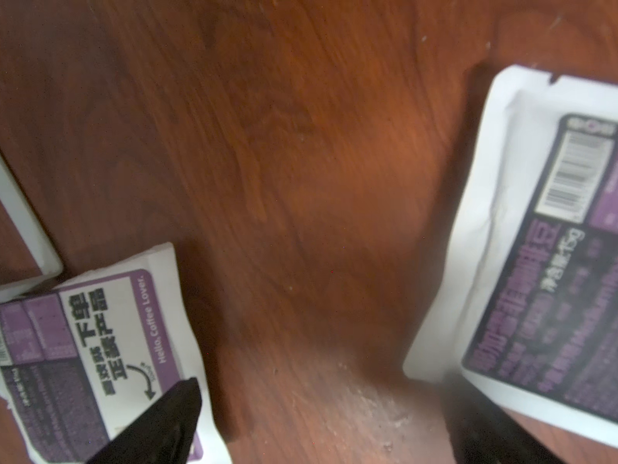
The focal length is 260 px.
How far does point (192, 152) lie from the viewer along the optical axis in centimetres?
11.0

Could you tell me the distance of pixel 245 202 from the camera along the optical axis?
0.107 meters

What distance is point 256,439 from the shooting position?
0.387 feet

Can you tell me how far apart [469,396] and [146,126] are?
0.151 meters

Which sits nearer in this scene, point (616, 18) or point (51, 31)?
point (616, 18)

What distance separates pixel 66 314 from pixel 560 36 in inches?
7.95

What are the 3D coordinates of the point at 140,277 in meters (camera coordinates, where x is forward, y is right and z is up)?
(0.109, -0.068, -0.017)

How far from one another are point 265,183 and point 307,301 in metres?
0.047

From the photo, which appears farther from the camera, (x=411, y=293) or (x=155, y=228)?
(x=155, y=228)

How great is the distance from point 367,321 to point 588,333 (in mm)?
73

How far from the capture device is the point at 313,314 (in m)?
0.105

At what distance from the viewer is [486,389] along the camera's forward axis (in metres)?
0.090

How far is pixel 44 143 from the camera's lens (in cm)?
12.7

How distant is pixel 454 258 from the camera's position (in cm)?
8.8

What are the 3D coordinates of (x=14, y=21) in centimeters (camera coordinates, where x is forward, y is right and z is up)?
(12.3, -12.8, 8.6)

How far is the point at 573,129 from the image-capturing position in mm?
75

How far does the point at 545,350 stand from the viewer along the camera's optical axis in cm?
8.5

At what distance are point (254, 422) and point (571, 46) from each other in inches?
6.85

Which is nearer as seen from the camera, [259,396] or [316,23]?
[316,23]

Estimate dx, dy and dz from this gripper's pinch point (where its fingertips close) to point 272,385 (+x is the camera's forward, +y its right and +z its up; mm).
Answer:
(19, -21, -10)

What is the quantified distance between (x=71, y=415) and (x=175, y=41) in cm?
15.9

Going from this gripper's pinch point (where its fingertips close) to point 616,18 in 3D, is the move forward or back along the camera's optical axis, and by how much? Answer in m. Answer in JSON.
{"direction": "back", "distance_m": 0.022}

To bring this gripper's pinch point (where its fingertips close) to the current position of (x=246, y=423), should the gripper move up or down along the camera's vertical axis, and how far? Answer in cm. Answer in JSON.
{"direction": "down", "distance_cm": 2.9}

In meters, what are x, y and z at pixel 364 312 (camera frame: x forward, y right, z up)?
(0.099, 0.022, -0.030)

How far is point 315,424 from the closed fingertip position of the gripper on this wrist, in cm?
3.0
